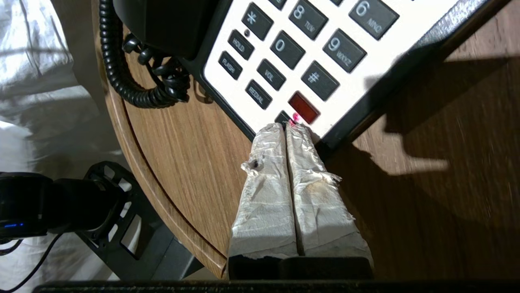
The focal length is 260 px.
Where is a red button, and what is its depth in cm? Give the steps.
Position in the image: (303, 108)
Edges: (292, 96), (315, 119)
Apparent size = √((315 - 292)² + (119 - 96)²) = 33 px
True size ≈ 1.4 cm
Distance from the camera = focal length · true size / apparent size = 260 · 1.4 / 33 = 11.0 cm
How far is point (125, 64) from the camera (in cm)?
22.4
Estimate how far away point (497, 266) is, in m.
0.121
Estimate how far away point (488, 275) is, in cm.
12.3
